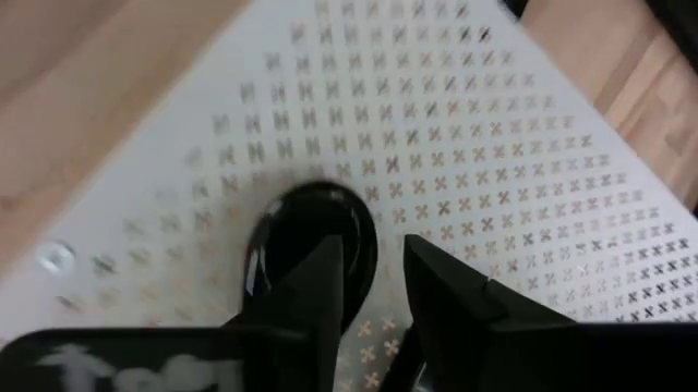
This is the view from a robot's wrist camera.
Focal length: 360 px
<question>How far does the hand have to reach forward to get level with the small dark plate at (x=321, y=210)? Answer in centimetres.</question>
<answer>About 3.2 cm.</answer>
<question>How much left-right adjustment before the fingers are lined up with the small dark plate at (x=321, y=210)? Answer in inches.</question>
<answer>Left 0.8 in.</answer>
